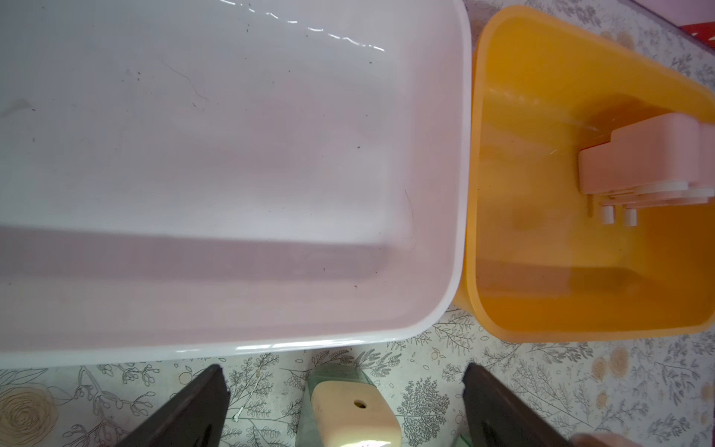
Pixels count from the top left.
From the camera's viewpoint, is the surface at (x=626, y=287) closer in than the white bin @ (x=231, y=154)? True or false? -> False.
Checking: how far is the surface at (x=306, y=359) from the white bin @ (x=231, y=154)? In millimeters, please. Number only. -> 171
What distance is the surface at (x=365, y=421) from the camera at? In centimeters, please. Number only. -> 15.1
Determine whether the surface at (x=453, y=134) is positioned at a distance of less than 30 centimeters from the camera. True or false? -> True.
